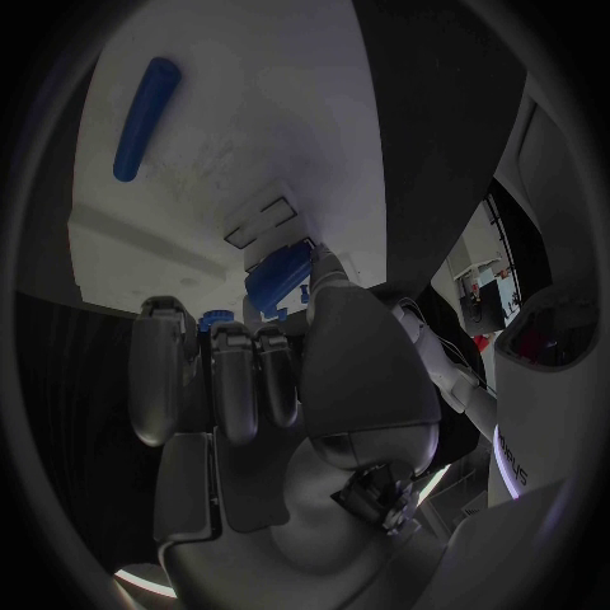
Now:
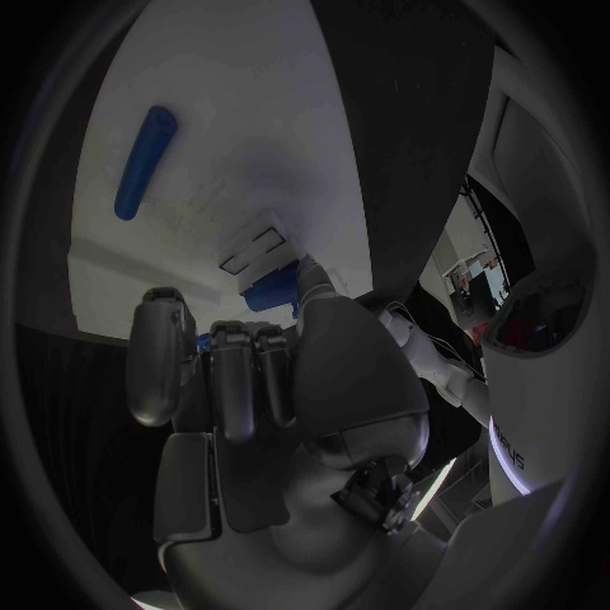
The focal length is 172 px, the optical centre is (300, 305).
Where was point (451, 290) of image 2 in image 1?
[461, 294]
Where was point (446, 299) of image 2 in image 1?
[456, 302]
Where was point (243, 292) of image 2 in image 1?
[249, 269]
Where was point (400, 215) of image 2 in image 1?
[422, 205]
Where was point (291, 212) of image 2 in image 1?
[305, 185]
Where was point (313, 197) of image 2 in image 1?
[330, 170]
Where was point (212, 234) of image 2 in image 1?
[218, 203]
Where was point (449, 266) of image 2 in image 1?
[461, 269]
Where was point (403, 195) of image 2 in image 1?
[427, 182]
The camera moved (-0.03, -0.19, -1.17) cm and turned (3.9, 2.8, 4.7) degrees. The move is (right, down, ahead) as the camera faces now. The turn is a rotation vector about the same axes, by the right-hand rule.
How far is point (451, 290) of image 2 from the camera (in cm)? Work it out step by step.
In image 1: (461, 294)
Lens distortion: too large to triangulate
Estimated depth ~ 126.0 cm
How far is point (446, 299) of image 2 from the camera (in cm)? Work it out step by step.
In image 1: (456, 302)
Lens distortion: too large to triangulate
Estimated depth ~ 115.6 cm
